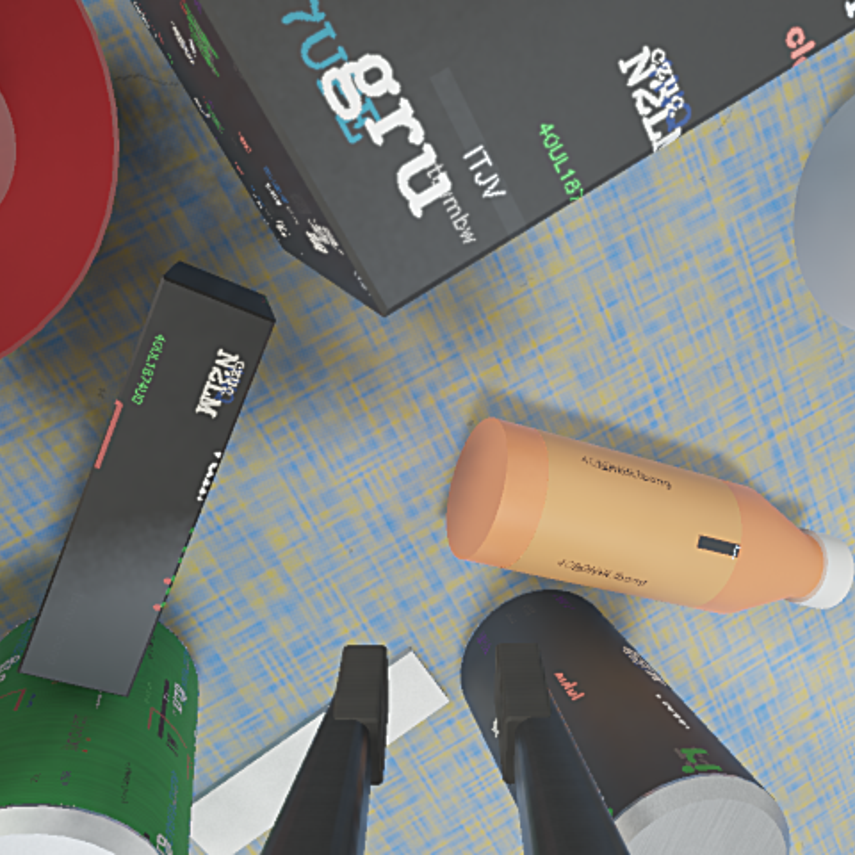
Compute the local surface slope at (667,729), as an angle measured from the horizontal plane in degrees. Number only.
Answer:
90
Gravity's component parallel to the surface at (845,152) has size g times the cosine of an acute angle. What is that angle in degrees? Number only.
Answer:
2
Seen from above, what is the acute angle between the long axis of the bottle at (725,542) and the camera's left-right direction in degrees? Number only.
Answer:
18
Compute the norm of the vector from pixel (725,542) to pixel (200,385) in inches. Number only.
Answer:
7.3
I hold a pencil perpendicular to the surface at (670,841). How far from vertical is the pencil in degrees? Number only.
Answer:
0
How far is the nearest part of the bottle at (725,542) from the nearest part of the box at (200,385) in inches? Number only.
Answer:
3.3
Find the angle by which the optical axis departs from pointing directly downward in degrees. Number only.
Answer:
20
